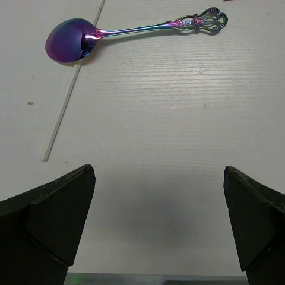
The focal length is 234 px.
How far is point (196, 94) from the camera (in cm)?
26.1
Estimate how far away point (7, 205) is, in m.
0.083
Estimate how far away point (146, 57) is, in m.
0.258
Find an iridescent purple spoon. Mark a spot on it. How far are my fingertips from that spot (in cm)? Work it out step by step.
Where the fingertips would meet: pixel (157, 170), depth ≈ 14.9 cm
Iridescent purple spoon: pixel (76, 41), depth ≈ 24.3 cm
Forward = object depth - fingertip depth = 24.3 - 14.9 = 9.4 cm
Right of the fingertips ≈ -8.9 cm
Down from the fingertips ≈ -12.5 cm
Total distance = sqrt(forward^2 + right^2 + down^2) = sqrt(9.4^2 + (-8.9)^2 + (-12.5)^2) = 18.0 cm
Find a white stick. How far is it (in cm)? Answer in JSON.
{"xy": [70, 88], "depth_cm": 26.2}
